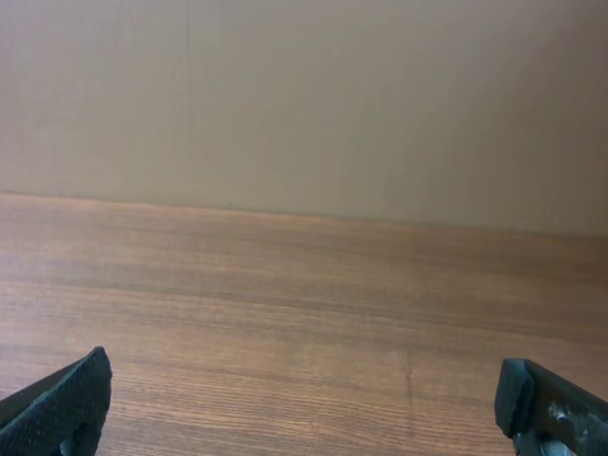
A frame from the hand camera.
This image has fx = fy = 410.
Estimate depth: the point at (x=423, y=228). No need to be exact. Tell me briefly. 24 inches from the camera.
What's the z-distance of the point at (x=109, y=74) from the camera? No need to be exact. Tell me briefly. Looks like 22 inches.
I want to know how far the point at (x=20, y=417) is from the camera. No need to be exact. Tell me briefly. 3 inches or so.
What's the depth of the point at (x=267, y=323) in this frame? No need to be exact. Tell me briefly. 16 inches, roughly.
